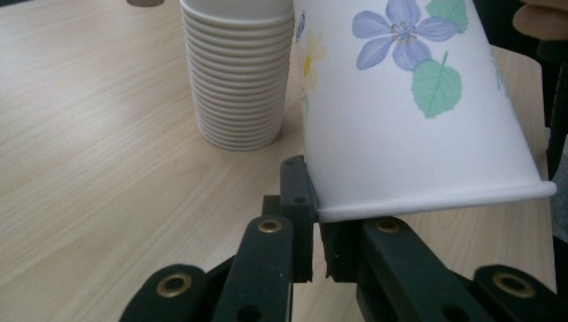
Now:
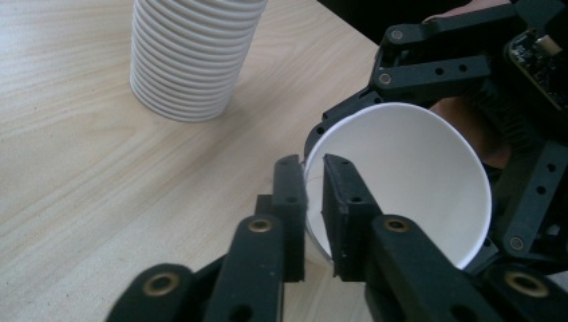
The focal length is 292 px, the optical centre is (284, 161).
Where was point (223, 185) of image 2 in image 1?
hidden
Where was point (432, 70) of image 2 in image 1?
moved
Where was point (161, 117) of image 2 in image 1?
[227, 151]
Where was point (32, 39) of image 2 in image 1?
[126, 113]
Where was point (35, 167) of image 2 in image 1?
[142, 211]
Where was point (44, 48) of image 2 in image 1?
[134, 117]
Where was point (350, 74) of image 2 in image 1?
hidden
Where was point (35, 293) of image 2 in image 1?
hidden
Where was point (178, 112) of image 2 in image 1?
[240, 143]
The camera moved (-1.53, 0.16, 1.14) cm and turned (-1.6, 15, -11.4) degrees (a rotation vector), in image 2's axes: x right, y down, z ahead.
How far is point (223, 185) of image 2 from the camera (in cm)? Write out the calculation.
In image 1: hidden, so can't triangulate
Estimated depth ≈ 18.9 cm
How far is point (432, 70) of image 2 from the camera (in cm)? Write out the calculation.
In image 1: it moved, so can't triangulate
Estimated depth ≈ 12.4 cm
